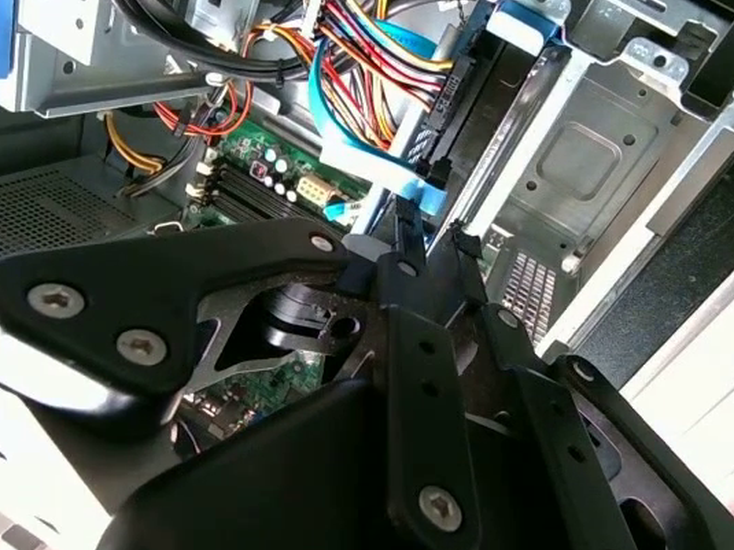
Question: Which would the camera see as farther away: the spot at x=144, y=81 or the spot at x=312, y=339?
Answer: The spot at x=144, y=81.

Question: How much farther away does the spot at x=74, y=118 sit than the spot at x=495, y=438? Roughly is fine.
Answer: 0.32 m.

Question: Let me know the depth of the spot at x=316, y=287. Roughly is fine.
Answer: 0.11 m.

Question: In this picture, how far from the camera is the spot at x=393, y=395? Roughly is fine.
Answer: 0.08 m.

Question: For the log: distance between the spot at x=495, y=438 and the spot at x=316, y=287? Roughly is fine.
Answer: 0.04 m.

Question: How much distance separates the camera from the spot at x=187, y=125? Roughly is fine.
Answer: 0.33 m.

